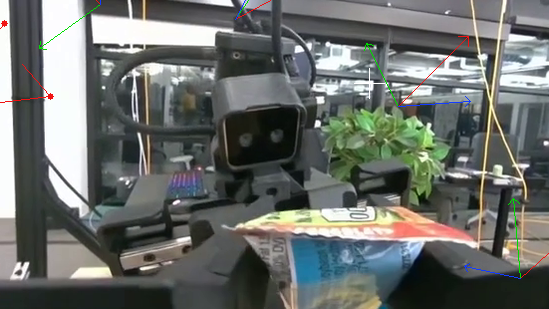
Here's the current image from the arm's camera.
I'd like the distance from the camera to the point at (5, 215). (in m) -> 3.28 metres, roughly.
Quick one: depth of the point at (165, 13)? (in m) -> Looks like 3.62 metres.
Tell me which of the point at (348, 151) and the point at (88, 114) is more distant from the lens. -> That would be the point at (88, 114).
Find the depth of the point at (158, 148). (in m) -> Around 3.69 metres.
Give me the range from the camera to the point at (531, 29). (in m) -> Estimated at 3.54 metres.
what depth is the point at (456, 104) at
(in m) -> It's about 3.60 metres away.
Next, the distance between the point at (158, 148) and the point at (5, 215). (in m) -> Best guess: 1.56 metres.
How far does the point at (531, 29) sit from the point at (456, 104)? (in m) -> Roughly 1.24 metres in a straight line.
